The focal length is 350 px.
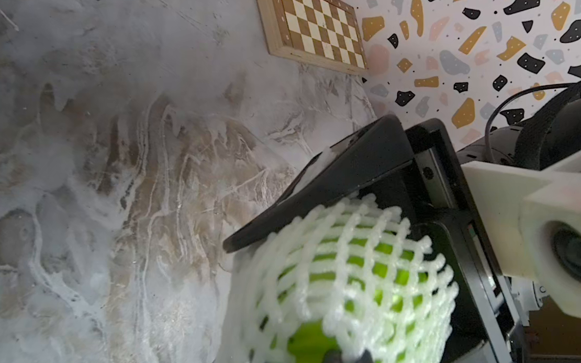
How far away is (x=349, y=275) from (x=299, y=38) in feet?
1.521

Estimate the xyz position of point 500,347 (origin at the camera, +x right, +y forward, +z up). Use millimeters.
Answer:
(89, 137, -66)

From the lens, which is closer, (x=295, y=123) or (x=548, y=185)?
(x=548, y=185)

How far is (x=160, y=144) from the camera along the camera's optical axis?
36.1 cm

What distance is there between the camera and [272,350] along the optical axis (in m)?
0.097

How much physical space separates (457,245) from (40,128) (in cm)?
30.4

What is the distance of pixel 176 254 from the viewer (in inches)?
13.80

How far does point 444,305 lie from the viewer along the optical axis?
112 mm

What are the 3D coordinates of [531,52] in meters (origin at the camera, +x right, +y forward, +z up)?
(0.428, 0.553, 0.215)

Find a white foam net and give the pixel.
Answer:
[346,254]

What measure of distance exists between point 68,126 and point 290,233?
0.857 feet

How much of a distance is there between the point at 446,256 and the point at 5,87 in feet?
1.041

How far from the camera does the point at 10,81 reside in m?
0.292

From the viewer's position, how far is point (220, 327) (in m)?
0.365

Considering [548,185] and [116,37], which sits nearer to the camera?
[548,185]

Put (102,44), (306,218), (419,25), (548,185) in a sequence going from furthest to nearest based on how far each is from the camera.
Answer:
(419,25), (102,44), (306,218), (548,185)

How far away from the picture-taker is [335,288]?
0.096m

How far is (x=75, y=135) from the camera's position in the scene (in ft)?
1.031
